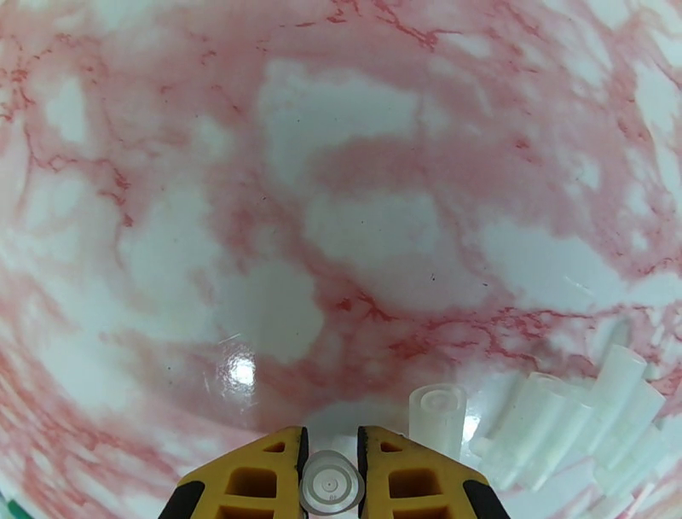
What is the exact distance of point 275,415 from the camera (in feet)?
0.309

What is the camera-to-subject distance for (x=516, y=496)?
104 mm

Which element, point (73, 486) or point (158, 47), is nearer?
point (158, 47)

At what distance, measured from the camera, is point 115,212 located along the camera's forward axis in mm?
82

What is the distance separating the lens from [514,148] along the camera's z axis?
7.5cm

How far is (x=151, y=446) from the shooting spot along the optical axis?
10.1 cm

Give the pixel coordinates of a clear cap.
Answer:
(328, 489)

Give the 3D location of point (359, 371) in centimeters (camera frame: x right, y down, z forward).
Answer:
(0.6, 2.7, 9.0)

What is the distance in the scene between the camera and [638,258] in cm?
8.0

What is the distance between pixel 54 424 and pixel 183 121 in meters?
0.137

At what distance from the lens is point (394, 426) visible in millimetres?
94

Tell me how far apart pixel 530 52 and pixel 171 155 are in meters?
0.094

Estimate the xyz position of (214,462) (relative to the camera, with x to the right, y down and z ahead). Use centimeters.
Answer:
(-2.7, 4.4, 6.8)

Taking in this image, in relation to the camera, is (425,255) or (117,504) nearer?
(425,255)

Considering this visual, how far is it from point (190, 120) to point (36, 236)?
0.068 metres

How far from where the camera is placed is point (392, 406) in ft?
0.302

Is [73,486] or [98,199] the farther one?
[73,486]

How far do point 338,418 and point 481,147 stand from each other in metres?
0.079
